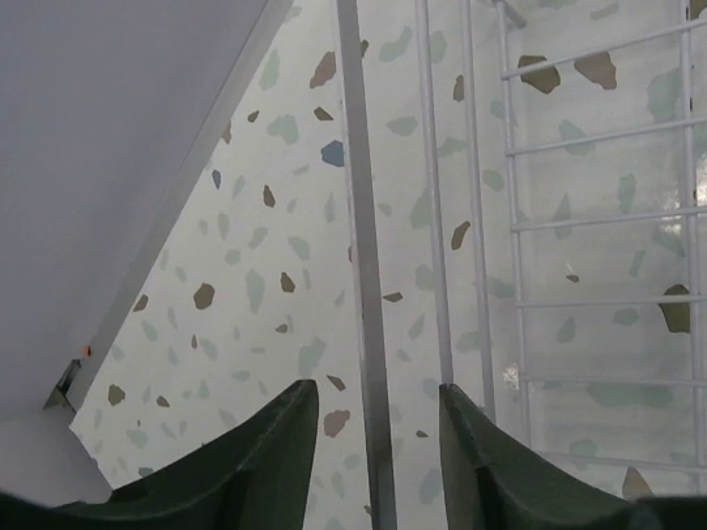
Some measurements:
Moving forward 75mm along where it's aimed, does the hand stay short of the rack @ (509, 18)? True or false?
True

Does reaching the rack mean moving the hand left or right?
Right

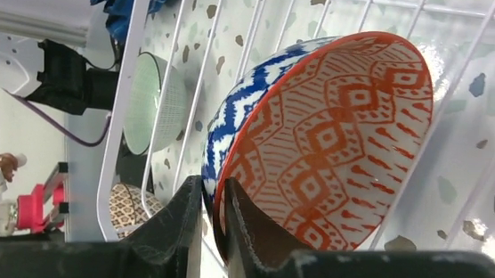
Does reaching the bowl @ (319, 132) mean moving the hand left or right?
Right

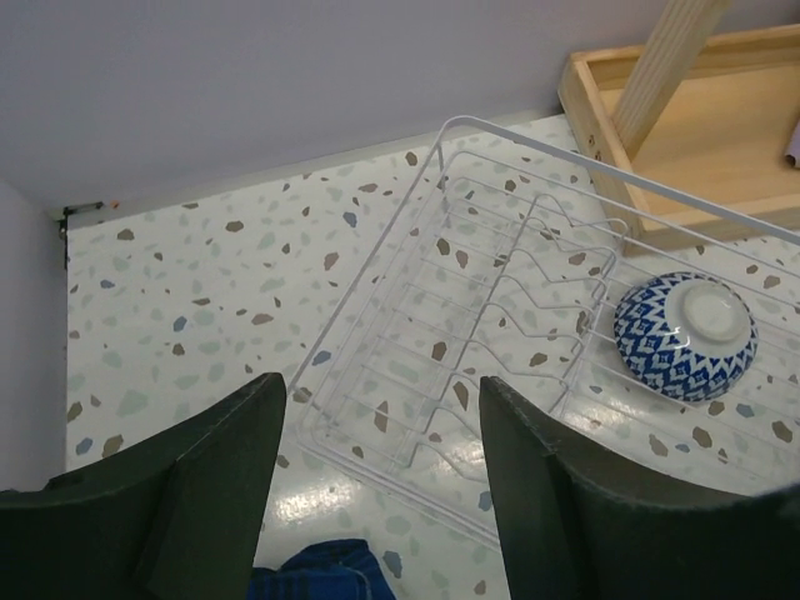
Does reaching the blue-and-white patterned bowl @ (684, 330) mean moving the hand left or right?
Right

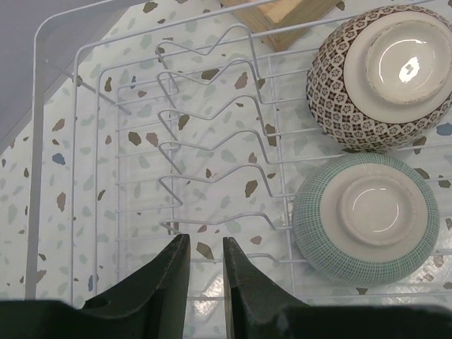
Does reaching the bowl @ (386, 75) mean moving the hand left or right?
Right

